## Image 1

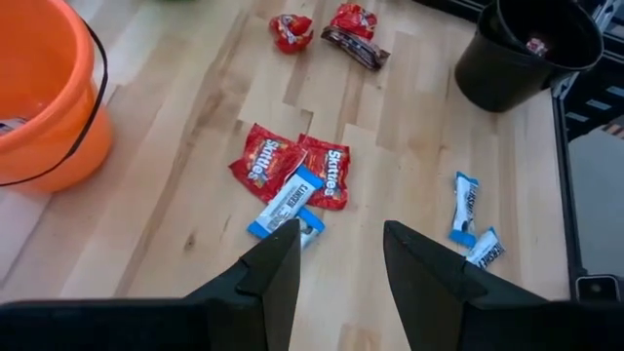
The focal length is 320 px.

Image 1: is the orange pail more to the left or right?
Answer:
left
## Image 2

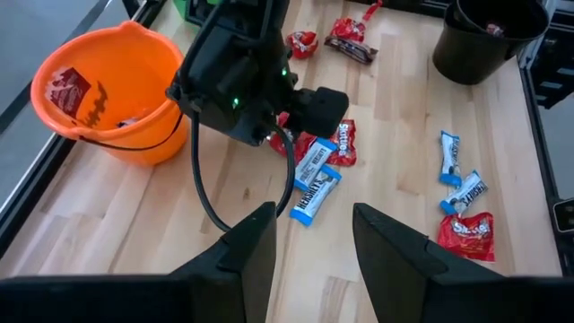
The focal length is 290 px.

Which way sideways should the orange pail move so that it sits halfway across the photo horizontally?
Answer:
right
